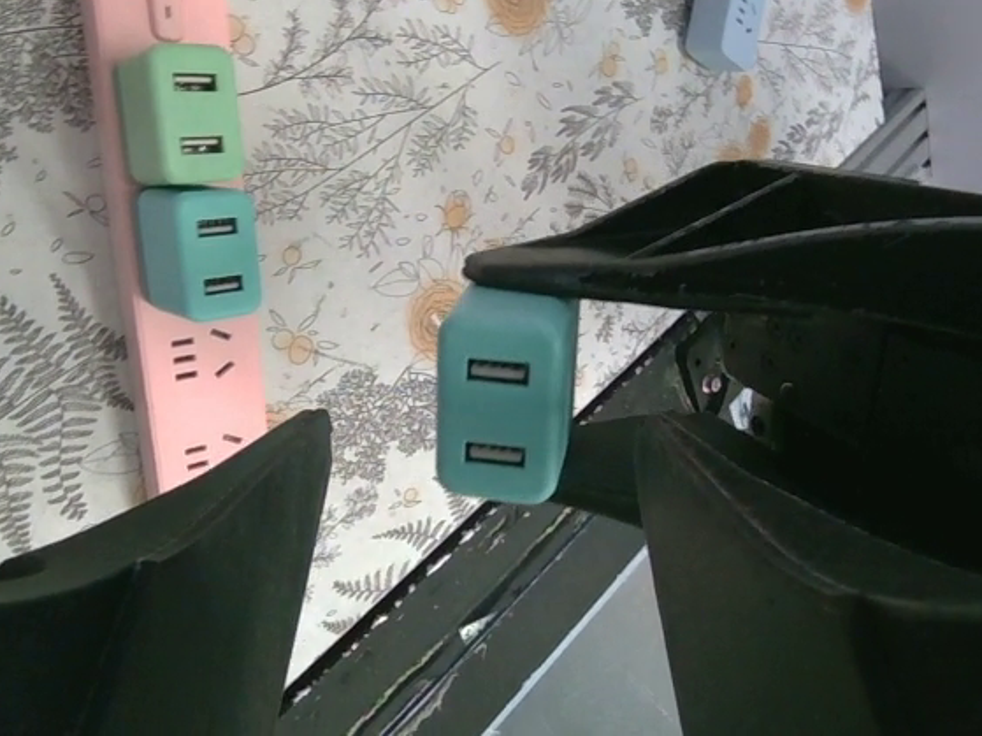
**Question:** From this photo, how wide is the dark teal plug located at [508, 332]?
a) 1.1 in
b) 1.8 in
**Answer:** a

**Question:** From this vantage point, how far off is the dark teal plug located at [508, 332]?
a) 2.1 in
b) 3.5 in
c) 1.3 in
d) 5.8 in
**Answer:** d

**Question:** Length of the dark teal plug located at [508, 332]?
a) 3.1 in
b) 0.9 in
c) 1.7 in
**Answer:** c

